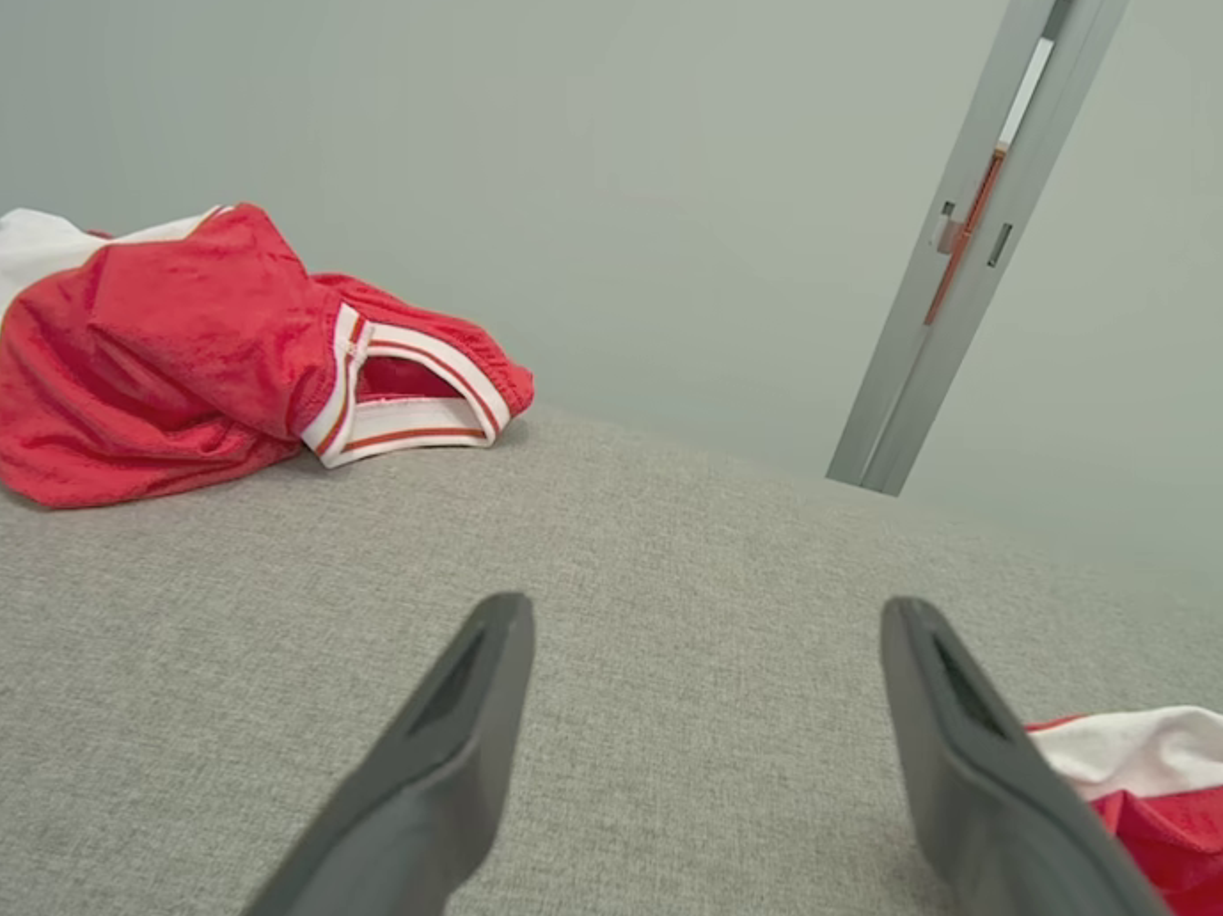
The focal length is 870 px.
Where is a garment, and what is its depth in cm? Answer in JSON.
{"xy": [139, 363], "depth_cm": 29.6}
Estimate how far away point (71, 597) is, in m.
0.258
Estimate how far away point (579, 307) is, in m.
0.746
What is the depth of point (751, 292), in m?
0.733
